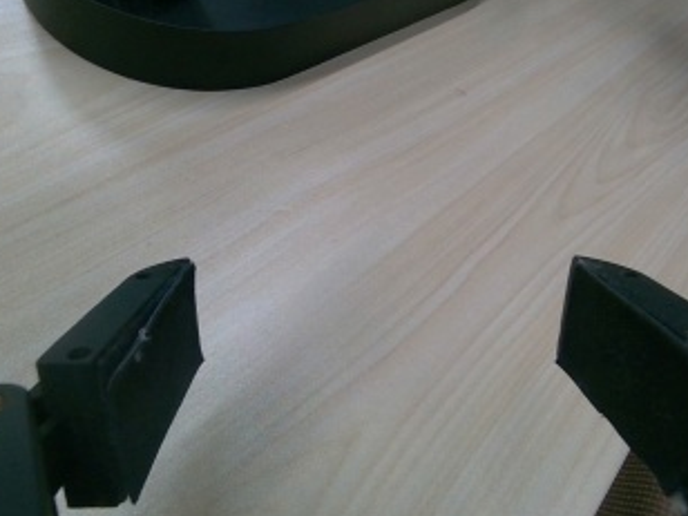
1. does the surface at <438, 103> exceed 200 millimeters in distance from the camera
Yes
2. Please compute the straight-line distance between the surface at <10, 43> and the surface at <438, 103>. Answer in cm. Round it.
~19 centimeters
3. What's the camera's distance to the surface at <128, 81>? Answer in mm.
~197 millimeters
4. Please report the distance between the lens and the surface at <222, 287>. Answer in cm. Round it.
~16 centimeters
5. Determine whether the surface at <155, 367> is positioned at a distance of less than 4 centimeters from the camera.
No
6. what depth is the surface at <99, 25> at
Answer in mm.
~180 millimeters
